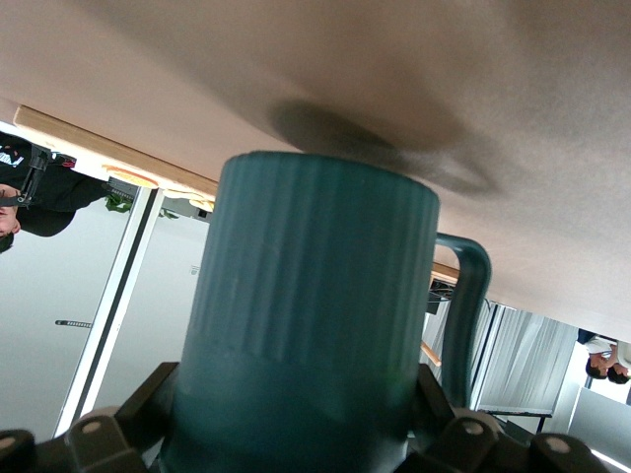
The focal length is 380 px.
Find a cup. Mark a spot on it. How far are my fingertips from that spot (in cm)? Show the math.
Where the fingertips would meet: pixel (294, 385), depth ≈ 16.4 cm
Cup: pixel (315, 296), depth ≈ 10.1 cm
Forward = object depth - fingertip depth = 10.1 - 16.4 = -6.3 cm
Right of the fingertips ≈ 1.0 cm
Down from the fingertips ≈ -4.8 cm
Total distance = sqrt(forward^2 + right^2 + down^2) = sqrt((-6.3)^2 + 1.0^2 + (-4.8)^2) = 8.0 cm
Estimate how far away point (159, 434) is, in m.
0.129
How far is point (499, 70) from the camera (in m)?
0.067
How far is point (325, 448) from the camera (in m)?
0.102
